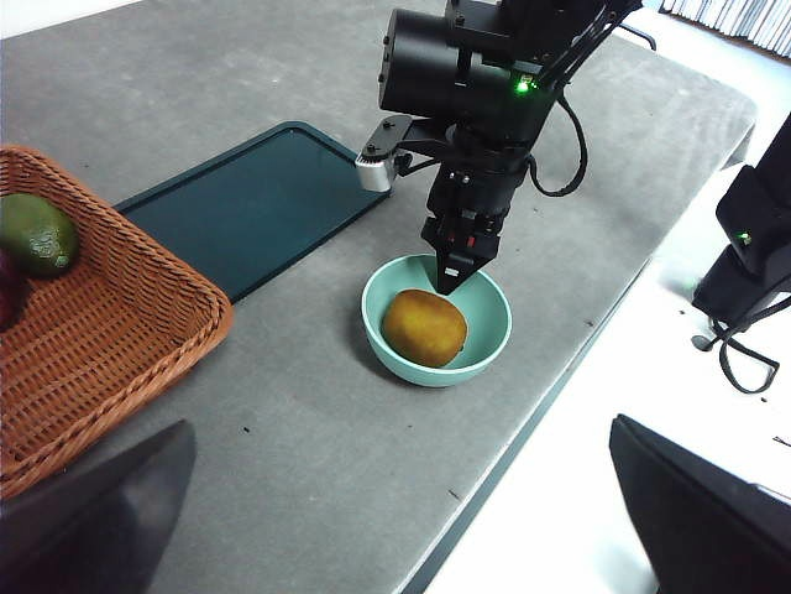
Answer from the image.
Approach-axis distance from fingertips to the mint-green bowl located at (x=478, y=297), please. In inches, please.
The axial distance from the jaws to the mint-green bowl located at (x=478, y=297) is 13.5 inches.
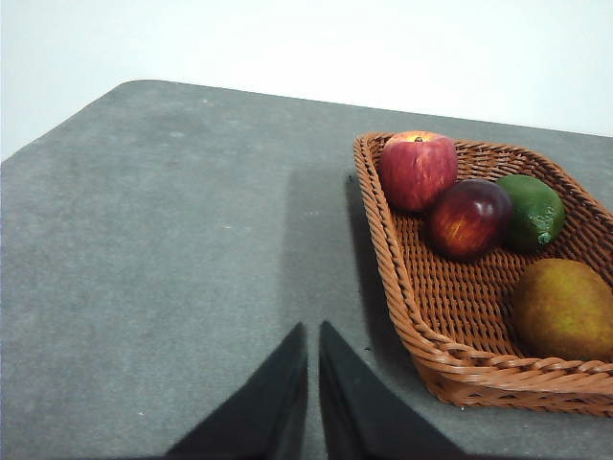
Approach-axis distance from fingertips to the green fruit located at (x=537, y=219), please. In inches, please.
The axial distance from the jaws to the green fruit located at (x=537, y=219) is 8.5 inches.
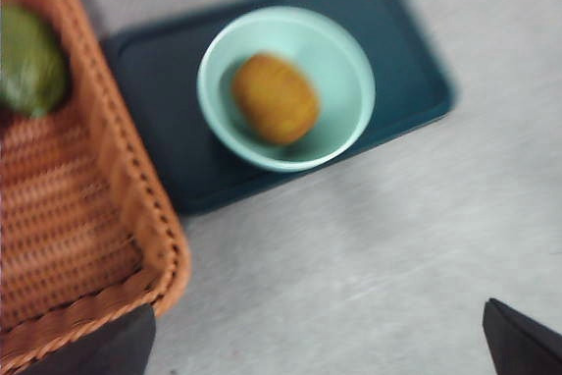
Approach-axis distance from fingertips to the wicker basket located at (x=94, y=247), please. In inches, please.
The axial distance from the jaws to the wicker basket located at (x=94, y=247) is 7.0 inches.
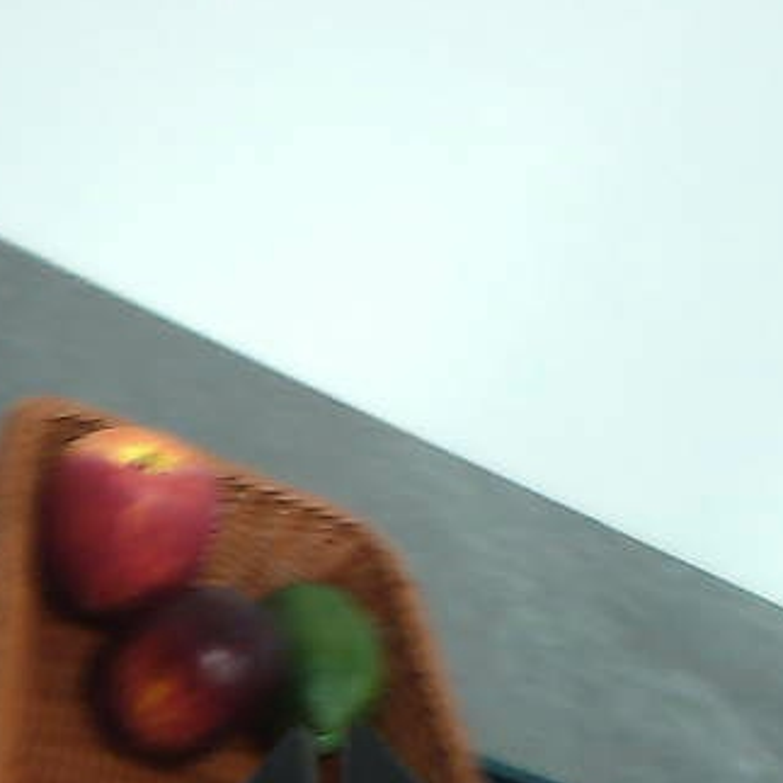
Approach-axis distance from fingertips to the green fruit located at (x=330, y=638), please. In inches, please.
The axial distance from the jaws to the green fruit located at (x=330, y=638) is 10.8 inches.
